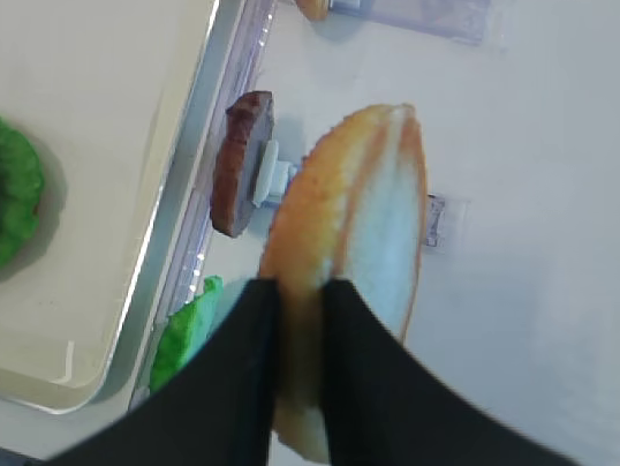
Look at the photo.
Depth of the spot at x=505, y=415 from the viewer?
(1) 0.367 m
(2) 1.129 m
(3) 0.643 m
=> 1
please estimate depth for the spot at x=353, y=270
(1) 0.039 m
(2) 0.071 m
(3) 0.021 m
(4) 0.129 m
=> 4
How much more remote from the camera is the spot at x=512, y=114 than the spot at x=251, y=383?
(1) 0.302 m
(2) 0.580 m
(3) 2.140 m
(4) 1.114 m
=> 1
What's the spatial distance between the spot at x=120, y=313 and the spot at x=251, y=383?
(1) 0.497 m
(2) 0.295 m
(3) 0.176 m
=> 2
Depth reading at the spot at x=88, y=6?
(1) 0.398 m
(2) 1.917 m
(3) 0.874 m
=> 1
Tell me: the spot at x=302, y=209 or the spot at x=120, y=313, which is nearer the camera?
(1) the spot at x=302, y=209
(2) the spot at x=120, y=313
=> 1
